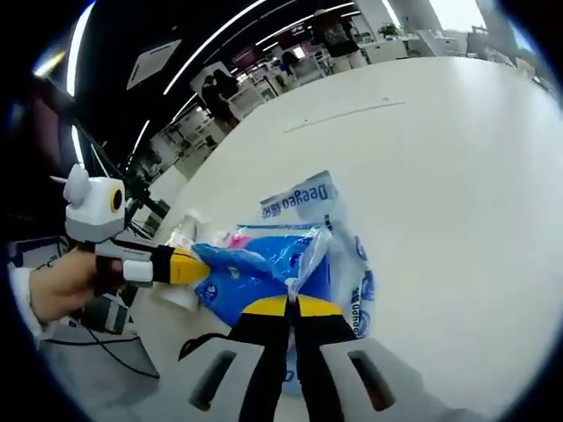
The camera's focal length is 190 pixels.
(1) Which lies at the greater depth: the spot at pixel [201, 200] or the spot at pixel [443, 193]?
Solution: the spot at pixel [201, 200]
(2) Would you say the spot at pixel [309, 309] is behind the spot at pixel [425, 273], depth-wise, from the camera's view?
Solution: no
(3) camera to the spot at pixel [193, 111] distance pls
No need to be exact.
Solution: 4333 mm
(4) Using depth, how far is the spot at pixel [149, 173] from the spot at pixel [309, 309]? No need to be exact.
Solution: 6159 mm
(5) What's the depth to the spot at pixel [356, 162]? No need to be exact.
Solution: 232 mm
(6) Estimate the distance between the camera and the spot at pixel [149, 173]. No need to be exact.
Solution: 4352 mm
